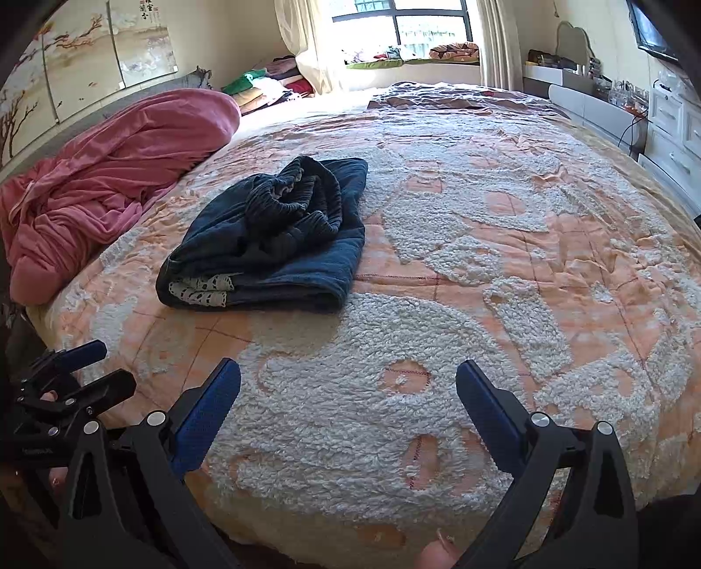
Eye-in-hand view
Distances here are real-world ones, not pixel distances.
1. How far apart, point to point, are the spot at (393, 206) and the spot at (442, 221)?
approx. 2.2 in
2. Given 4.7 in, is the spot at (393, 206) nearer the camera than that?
no
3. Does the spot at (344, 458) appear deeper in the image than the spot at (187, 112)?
no
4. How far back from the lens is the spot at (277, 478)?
approx. 4.4 in
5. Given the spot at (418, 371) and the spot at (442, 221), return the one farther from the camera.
the spot at (442, 221)
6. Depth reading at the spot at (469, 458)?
approx. 3.9 in
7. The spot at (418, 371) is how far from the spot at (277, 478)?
approx. 3.8 in
